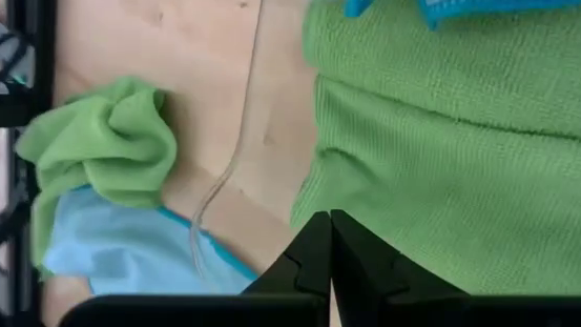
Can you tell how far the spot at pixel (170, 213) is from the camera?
0.328 metres
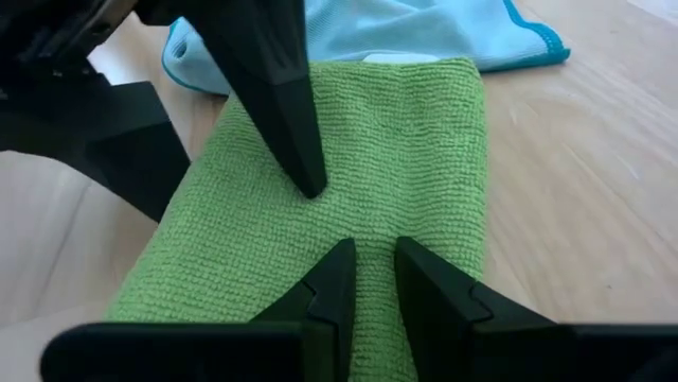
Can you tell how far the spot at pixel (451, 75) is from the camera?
0.137 metres
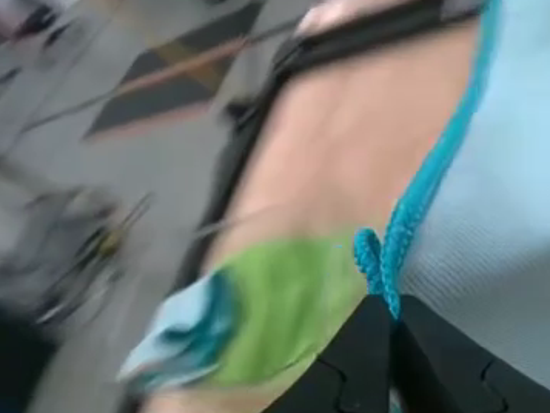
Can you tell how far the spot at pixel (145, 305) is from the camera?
2.312 metres
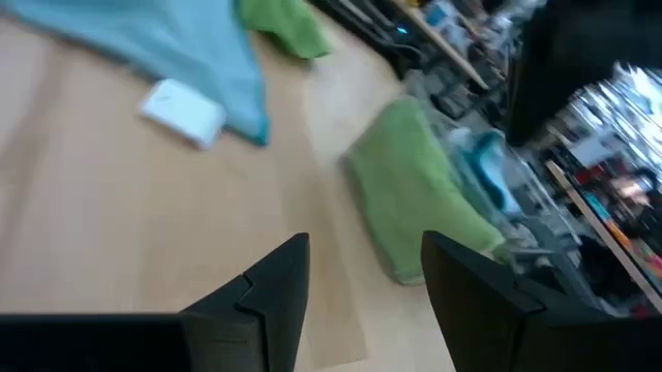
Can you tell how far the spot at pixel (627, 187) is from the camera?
2.522 metres
